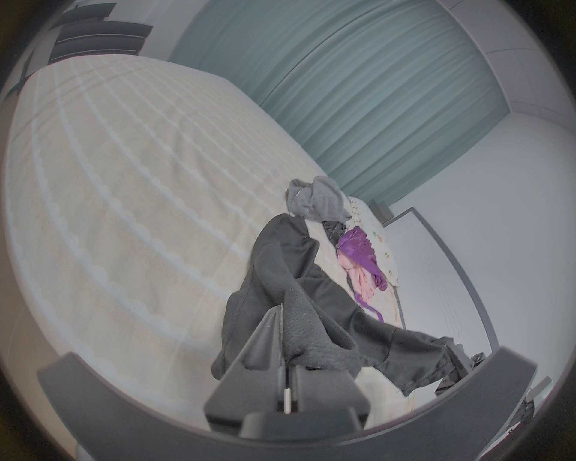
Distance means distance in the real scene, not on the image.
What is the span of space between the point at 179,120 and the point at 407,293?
1.30 m

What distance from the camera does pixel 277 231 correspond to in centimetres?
32.0

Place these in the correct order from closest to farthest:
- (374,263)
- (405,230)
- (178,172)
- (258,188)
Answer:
(178,172)
(258,188)
(374,263)
(405,230)

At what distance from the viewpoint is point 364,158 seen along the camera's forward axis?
135.0 centimetres

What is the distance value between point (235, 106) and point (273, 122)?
0.42 m

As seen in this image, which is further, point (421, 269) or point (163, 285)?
point (421, 269)

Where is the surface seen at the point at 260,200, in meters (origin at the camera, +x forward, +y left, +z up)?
(0.373, 0.064, 0.073)

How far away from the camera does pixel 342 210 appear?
54.4cm

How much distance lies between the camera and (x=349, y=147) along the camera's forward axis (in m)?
1.33

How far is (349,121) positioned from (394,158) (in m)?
0.57

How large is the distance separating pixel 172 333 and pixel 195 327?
0.095 feet

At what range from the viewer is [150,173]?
0.20 m

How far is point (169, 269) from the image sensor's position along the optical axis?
0.16 m

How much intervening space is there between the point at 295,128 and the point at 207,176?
4.605ft

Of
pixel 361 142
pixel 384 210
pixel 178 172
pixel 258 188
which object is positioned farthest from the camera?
pixel 384 210

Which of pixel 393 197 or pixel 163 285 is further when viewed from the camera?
pixel 393 197

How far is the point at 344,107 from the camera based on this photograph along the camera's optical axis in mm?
1136

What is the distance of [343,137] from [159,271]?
1628 mm

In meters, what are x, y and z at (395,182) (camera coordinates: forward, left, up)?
(1.417, -1.164, 0.508)

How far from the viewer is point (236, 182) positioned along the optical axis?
0.34 meters

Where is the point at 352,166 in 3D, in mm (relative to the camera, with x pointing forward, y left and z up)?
(1428, -663, 647)

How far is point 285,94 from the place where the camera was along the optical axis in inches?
46.29
